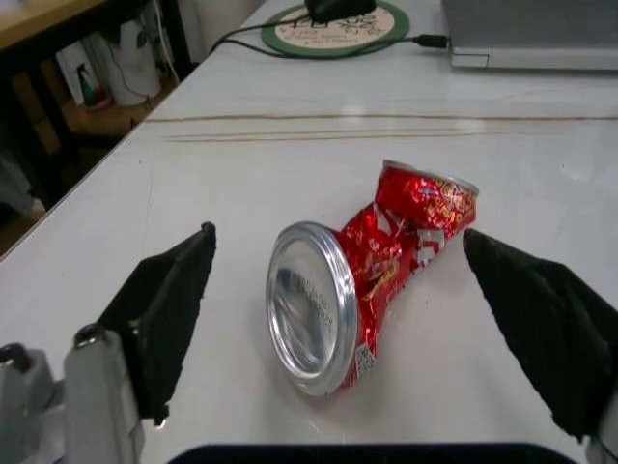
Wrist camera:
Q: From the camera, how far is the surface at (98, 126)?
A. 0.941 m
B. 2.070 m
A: B. 2.070 m
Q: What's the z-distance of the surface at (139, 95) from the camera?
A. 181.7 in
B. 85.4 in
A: B. 85.4 in
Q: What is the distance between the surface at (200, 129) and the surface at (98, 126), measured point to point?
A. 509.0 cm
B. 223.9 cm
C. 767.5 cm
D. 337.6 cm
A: B. 223.9 cm
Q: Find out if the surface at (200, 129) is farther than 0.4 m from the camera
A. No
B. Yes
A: A. No
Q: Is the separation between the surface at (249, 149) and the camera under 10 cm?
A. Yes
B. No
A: B. No
